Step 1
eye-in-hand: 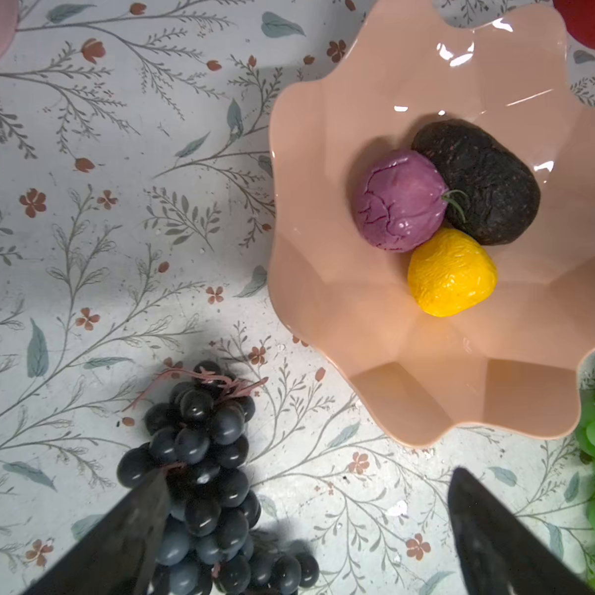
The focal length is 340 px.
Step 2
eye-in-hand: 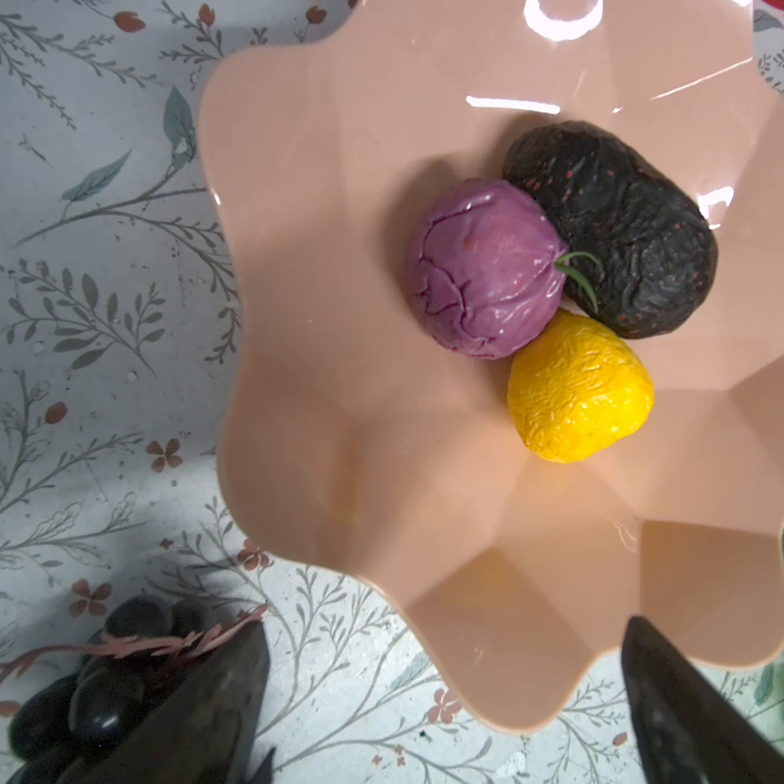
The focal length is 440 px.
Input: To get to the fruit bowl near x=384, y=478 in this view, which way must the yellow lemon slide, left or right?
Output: left
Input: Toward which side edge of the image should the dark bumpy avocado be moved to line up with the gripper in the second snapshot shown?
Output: left
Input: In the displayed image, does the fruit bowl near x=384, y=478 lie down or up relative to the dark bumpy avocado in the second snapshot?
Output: down
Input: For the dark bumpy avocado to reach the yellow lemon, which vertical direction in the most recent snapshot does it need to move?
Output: down
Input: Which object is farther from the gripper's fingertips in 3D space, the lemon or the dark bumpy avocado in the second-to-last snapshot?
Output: dark bumpy avocado
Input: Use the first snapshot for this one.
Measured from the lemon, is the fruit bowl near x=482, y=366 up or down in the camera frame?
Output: down
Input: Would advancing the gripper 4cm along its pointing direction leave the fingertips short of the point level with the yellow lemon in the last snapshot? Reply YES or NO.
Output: YES
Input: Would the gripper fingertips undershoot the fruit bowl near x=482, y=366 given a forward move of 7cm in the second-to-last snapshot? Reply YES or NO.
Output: YES
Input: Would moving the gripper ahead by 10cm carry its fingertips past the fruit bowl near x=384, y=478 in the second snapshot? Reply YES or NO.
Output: YES
